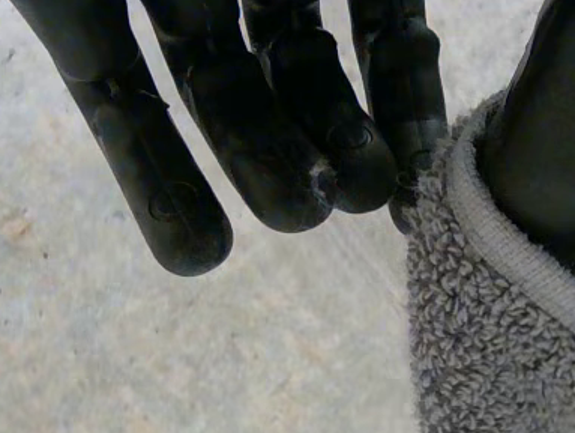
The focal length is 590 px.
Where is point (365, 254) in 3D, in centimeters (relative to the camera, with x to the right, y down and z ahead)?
(8.3, 4.1, 62.1)

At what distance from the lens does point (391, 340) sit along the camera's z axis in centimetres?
60.7

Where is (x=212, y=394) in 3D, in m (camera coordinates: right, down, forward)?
(-0.071, 0.170, 0.563)

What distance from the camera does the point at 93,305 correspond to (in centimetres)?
55.8

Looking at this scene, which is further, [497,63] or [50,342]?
[497,63]

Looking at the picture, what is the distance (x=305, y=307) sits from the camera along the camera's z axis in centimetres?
59.7

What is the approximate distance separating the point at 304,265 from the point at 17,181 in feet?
0.897

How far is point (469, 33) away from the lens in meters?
0.699

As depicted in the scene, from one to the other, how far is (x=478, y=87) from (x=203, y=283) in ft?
1.280

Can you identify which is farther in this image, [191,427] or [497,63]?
[497,63]

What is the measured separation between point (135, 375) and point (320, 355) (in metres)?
0.176

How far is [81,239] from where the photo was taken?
0.567m

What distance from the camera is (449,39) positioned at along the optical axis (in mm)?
692

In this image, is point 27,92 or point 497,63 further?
point 497,63

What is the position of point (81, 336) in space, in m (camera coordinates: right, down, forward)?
(-0.184, 0.109, 0.551)

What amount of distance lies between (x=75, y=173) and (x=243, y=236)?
16.4 centimetres

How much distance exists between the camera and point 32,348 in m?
0.542

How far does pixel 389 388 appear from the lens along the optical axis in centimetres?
59.8

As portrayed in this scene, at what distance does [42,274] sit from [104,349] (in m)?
0.086

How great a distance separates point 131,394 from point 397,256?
0.297 m

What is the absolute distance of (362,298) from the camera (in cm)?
61.1
